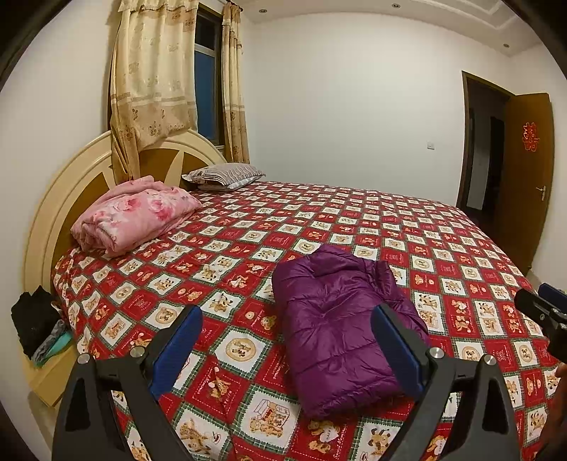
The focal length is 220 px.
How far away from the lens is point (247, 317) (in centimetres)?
41.7

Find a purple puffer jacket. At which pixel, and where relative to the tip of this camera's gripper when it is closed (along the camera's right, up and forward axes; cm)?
(337, 326), offset (7.9, -9.1, 17.9)

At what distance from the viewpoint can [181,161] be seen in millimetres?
1368

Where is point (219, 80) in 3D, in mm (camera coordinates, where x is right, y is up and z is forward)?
(-622, 1548, 1571)

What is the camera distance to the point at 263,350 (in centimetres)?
34.7

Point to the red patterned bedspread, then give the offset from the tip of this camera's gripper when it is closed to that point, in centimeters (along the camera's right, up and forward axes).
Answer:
(443, 248), offset (59.6, 1.8, 53.8)

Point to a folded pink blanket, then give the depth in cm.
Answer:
[135,213], 67.0 cm

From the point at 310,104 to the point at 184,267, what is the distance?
7.358ft

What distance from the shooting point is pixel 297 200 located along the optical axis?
47.45 inches

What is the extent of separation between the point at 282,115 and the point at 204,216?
72.15 inches

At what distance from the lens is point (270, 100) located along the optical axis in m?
2.133

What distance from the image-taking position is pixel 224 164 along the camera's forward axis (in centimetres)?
156.9

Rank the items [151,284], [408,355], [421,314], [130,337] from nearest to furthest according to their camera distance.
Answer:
[408,355], [130,337], [421,314], [151,284]

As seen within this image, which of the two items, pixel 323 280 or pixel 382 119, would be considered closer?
pixel 323 280

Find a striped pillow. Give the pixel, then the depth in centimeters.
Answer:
(223, 176), 137.5 centimeters

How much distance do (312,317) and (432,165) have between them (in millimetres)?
2448

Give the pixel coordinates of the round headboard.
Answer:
(53, 199)

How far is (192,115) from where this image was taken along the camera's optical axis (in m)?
1.378

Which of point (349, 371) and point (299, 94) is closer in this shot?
point (349, 371)

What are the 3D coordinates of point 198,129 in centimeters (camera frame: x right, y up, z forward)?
(-74.3, 98.2, 158.1)

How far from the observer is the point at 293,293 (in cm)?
37.1

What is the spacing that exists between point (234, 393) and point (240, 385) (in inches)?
0.66
